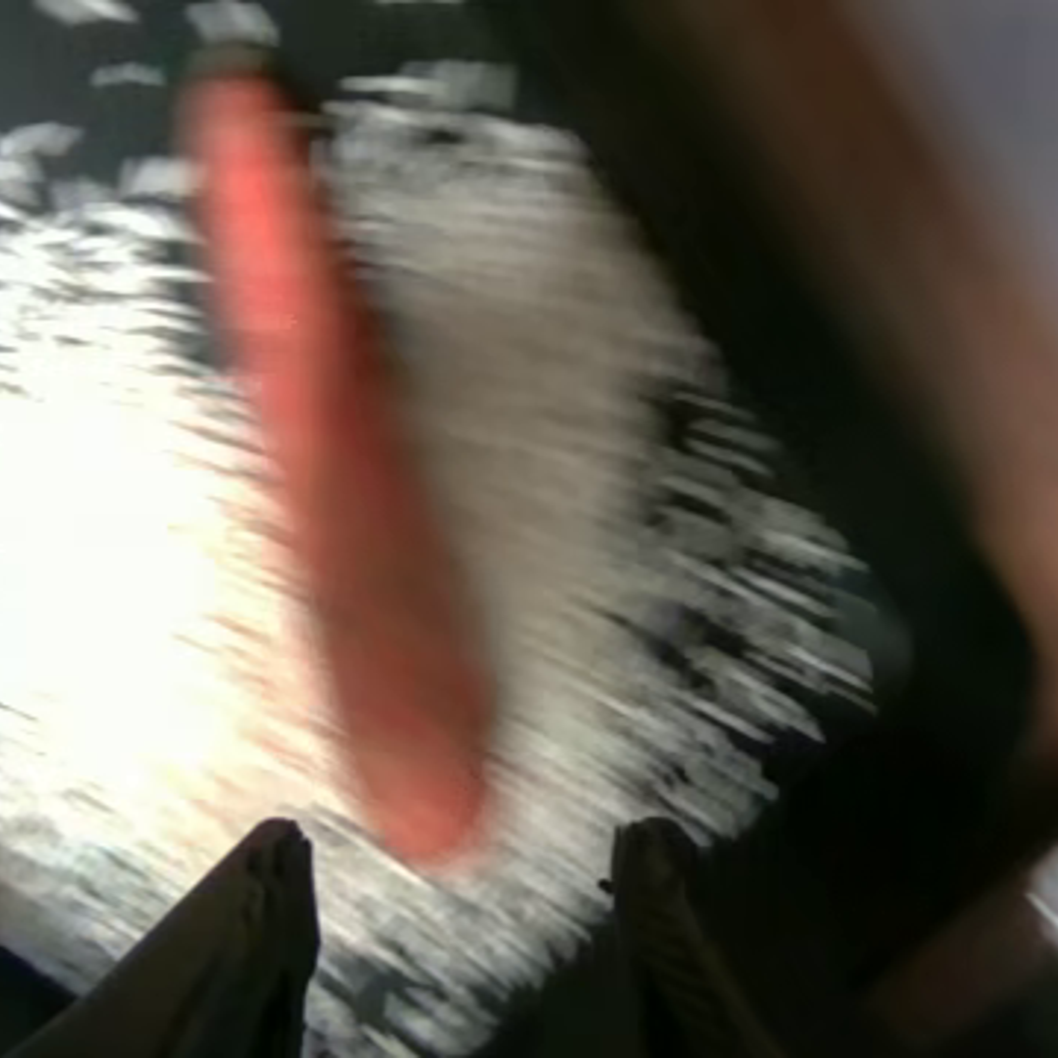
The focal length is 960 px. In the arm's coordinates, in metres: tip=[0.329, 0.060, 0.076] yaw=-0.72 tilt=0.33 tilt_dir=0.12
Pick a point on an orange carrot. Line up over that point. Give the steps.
Orange carrot: at (412, 695)
Going straight down, the gripper lands at: (369, 676)
Error right in the picture ≈ 0.007 m
Error up in the picture ≈ -0.003 m
Picture right, in the arm's axes = (cos(yaw), sin(yaw)) = (cos(-0.72), sin(-0.72)) = (0.752, -0.659)
Picture up, in the arm's axes = (-sin(yaw), cos(yaw)) = (0.659, 0.752)
Move = error right × picture right + error up × picture up = 0.007 × (0.752, -0.659) + (-0.003) × (0.659, 0.752) = (0.003, -0.007) m
New position = tip + move = (0.329, 0.060) + (0.003, -0.007) = (0.332, 0.053) m
Distance to move = √(0.003² + (-0.007)²) = 0.008 m
Lined up before the move (within 0.02 m)? 0.008 < 0.02, so yes
